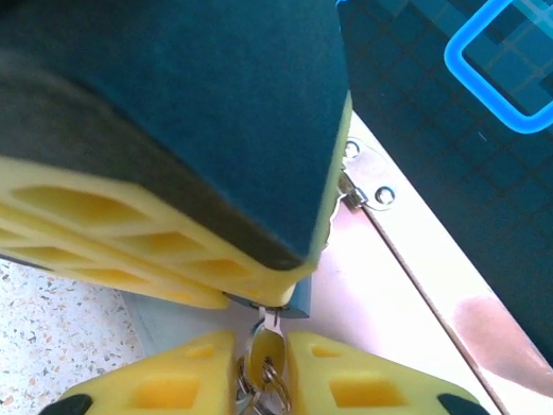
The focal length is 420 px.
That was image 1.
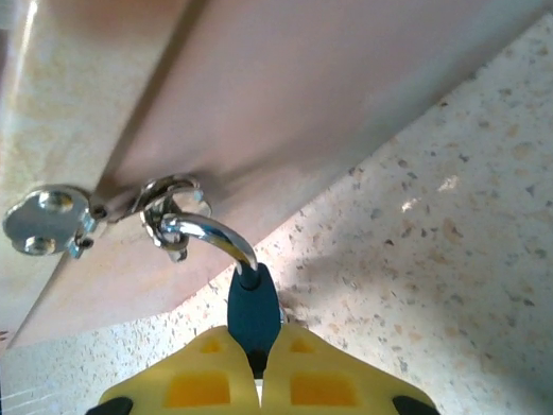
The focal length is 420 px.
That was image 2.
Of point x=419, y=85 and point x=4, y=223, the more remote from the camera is point x=419, y=85.
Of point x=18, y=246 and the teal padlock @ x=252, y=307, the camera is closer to point x=18, y=246.
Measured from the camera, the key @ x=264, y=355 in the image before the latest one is 86 millimetres away.
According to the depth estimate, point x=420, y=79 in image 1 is 476 millimetres from the camera.
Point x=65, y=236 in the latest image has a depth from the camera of 71 millimetres.
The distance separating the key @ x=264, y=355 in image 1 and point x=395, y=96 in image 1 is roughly 464 millimetres.
